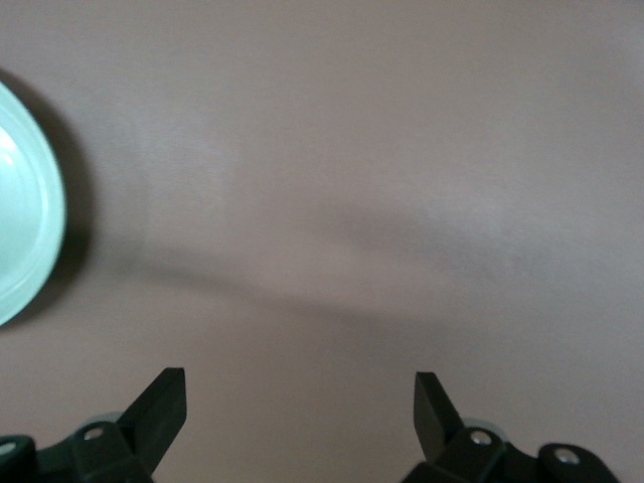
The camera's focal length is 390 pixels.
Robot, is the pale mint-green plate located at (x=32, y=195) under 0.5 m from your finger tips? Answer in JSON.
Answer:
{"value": true}
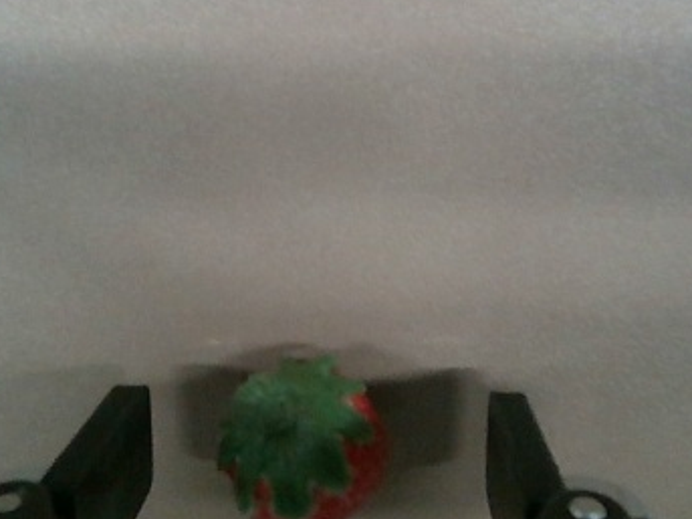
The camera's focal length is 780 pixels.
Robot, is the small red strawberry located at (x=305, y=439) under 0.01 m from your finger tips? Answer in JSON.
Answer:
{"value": false}
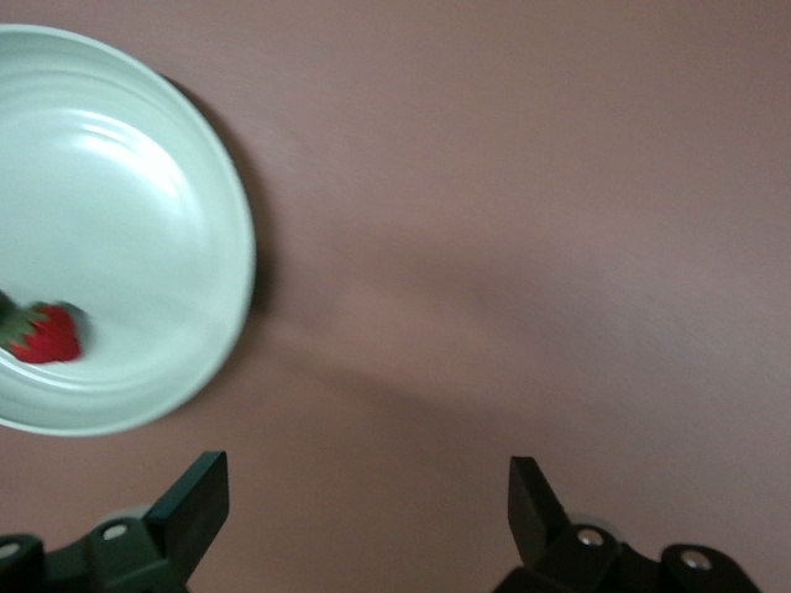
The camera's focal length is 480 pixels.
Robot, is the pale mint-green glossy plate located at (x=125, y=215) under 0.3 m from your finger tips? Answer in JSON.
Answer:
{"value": true}
